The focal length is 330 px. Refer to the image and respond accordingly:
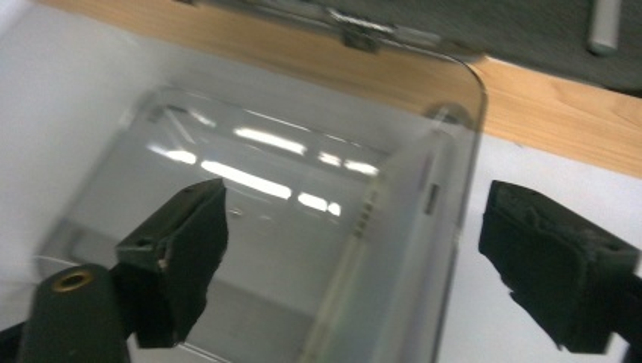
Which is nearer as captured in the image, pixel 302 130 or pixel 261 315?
pixel 261 315

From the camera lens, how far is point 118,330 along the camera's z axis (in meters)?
0.05

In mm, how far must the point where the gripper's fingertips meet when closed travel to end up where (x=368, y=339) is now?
123

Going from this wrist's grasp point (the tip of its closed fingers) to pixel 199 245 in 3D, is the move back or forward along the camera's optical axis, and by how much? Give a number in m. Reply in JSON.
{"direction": "back", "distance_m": 0.033}

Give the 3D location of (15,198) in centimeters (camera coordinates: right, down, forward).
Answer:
(-21.4, 1.3, 22.9)

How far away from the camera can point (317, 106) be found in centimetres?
26.1

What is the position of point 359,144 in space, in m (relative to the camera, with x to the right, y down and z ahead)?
(0.029, -0.027, 0.248)

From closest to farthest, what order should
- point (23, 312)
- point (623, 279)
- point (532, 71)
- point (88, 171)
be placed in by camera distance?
point (623, 279)
point (23, 312)
point (88, 171)
point (532, 71)

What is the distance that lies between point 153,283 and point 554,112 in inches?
13.03

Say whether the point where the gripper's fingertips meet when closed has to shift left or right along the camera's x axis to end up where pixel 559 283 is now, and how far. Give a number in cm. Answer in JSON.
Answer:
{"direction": "right", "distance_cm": 4.2}

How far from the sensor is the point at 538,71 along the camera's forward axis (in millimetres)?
301

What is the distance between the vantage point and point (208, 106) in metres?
0.26

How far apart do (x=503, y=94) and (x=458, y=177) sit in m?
0.11

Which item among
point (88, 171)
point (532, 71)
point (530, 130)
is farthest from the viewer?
point (532, 71)

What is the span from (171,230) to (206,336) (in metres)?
0.15

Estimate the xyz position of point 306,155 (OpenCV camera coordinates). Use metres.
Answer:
(-0.010, -0.019, 0.244)

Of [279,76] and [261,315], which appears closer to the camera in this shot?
[261,315]

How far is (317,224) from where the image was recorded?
22.4 centimetres

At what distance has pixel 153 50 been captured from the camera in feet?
0.93

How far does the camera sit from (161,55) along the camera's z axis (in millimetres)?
281

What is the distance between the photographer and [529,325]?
0.656 ft

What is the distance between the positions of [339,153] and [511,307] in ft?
0.49

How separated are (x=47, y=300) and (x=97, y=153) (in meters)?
0.22

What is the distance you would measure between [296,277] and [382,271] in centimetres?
5.5

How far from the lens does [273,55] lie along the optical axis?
0.934 feet

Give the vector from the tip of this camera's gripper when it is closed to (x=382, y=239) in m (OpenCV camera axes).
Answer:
(0.032, 0.033, 0.107)

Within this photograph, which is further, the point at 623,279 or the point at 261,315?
the point at 261,315
